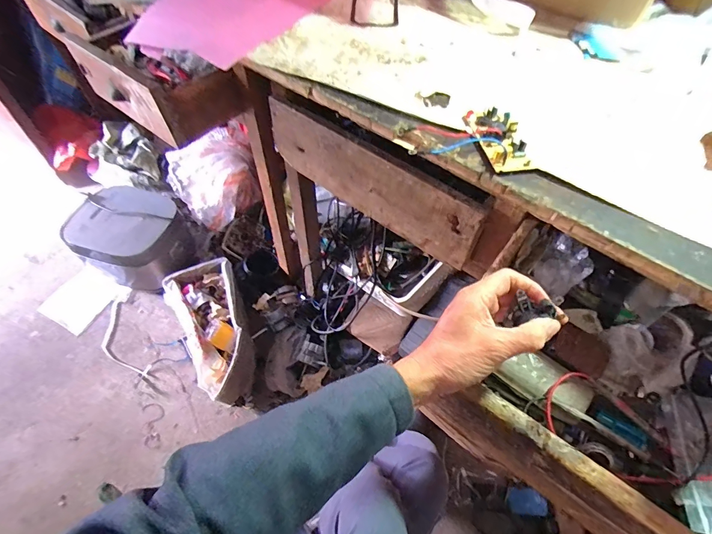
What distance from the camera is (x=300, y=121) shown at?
23.65 inches

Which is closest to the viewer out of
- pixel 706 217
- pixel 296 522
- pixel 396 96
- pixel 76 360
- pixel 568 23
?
pixel 296 522

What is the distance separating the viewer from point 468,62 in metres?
0.548

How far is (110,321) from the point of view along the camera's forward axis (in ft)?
3.791

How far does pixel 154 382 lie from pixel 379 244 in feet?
2.458

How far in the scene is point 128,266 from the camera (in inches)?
45.62

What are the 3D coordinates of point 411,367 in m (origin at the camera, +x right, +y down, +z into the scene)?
(0.050, 0.091, 0.338)

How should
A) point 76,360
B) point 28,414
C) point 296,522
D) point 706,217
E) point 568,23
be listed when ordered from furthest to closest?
point 76,360 → point 28,414 → point 568,23 → point 706,217 → point 296,522

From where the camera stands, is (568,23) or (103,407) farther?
(103,407)

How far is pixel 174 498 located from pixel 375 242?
72.1 centimetres

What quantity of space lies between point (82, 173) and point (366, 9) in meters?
1.202

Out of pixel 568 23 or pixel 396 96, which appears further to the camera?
pixel 568 23

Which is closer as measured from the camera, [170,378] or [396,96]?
[396,96]

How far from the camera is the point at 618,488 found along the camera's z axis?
32.6 centimetres

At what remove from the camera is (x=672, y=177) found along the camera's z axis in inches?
16.54

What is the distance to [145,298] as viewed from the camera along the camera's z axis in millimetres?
1200

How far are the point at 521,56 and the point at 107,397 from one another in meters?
1.220

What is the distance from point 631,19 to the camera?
0.583 meters

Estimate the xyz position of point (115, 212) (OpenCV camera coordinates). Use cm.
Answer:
(-67.5, -15.2, 107.2)

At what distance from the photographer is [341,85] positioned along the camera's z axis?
0.515 metres

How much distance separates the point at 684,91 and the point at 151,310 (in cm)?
132.4

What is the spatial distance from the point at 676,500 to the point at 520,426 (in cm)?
20.0

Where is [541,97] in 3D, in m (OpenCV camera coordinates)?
(0.238, -0.217, 0.490)
